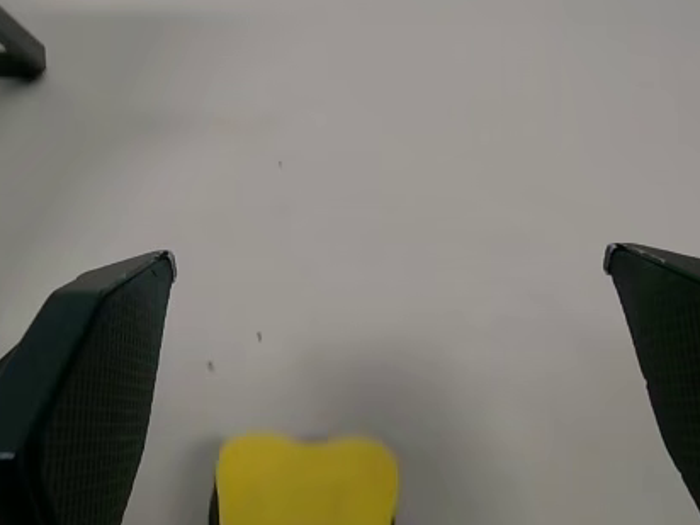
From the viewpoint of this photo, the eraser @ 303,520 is thirteen centimetres away.
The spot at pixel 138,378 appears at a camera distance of nine centimetres.
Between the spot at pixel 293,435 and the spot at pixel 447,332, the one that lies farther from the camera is the spot at pixel 447,332.
